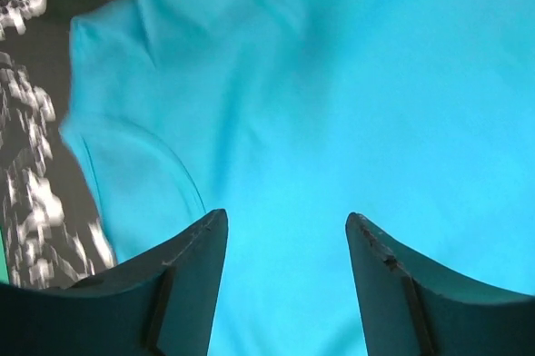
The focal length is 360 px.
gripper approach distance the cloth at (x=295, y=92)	11.9 centimeters
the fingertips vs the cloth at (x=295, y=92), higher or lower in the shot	lower
